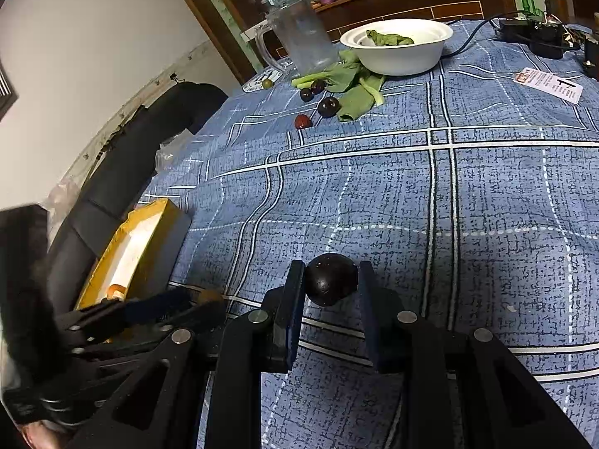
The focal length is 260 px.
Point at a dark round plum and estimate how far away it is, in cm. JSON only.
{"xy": [331, 279], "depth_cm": 11.2}
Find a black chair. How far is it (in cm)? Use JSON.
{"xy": [137, 147], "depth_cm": 91.6}
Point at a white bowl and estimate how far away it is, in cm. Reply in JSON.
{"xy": [404, 60], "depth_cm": 25.7}
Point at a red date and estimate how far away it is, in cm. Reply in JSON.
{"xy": [303, 121], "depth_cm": 29.9}
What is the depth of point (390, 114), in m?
0.24
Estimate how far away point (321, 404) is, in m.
0.11
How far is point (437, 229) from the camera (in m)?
0.15
